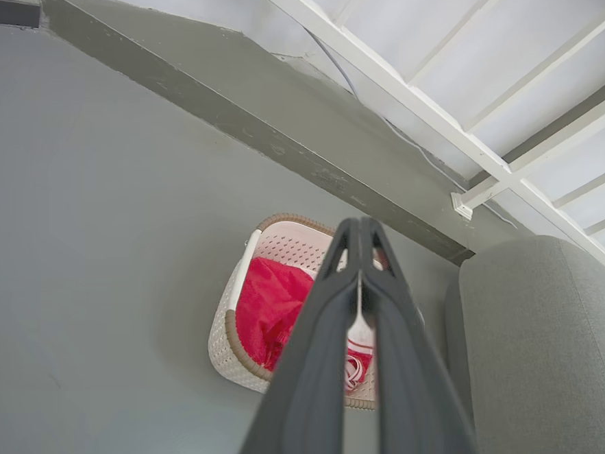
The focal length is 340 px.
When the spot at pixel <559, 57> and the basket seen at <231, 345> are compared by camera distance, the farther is the spot at pixel <559, 57>.
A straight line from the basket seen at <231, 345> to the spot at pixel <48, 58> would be 56 centimeters long.
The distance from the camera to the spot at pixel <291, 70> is 81 centimeters.
